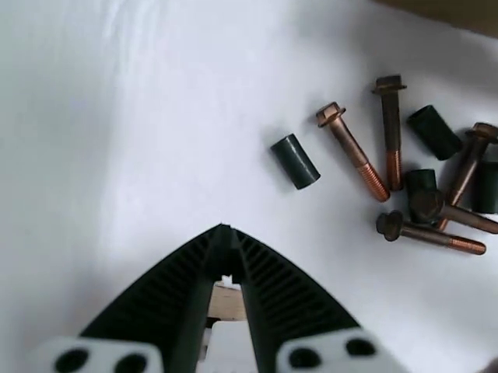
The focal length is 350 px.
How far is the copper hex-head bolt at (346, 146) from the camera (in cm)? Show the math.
Physical size ≈ 6.8 cm
Opposite edges: (326, 106), (373, 196)
Size in pixels = √((373 - 326)² + (196 - 106)²) = 102 px
Depth = focal length · physical size / size in pixels = 350 · 6.8 / 102 = 23.3 cm
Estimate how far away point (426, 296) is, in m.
0.241
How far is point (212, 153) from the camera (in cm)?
23.3
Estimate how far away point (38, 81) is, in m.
0.229
